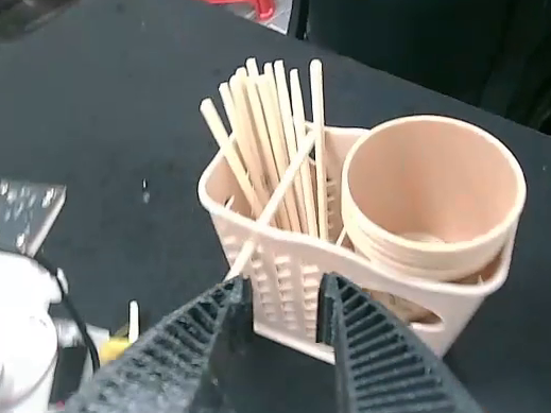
Prompt: Tell me which of the basket at (296, 272) and point (181, 39) is more distant from the lens.
Response: point (181, 39)

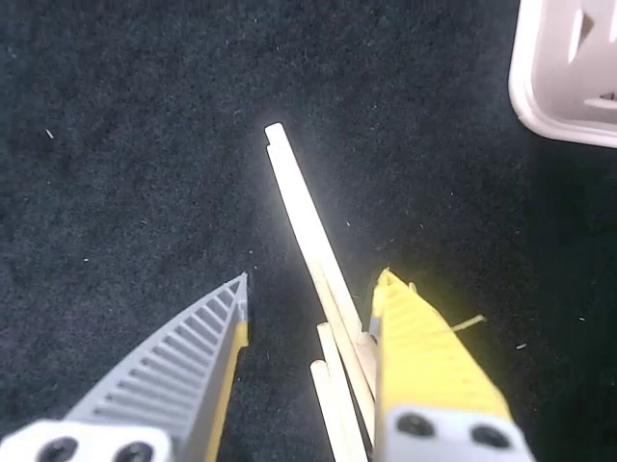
Prompt: Tell me which of the chopsticks at (308, 232) and point (137, 449) is more distant from the lens.
Response: the chopsticks at (308, 232)

